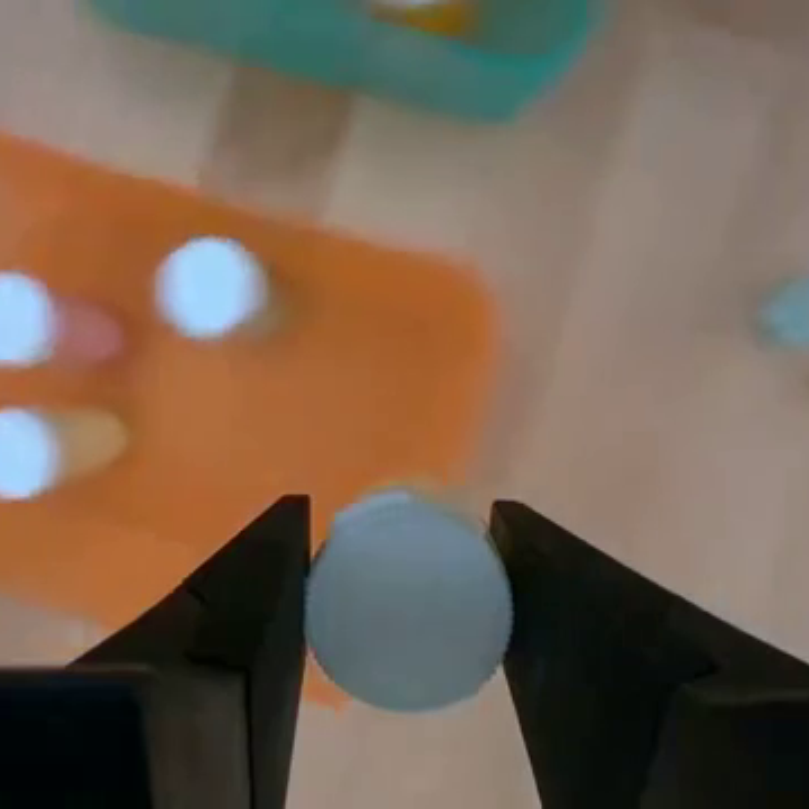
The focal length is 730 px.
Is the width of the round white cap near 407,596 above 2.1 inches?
no
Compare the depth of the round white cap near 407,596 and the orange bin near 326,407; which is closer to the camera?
the round white cap
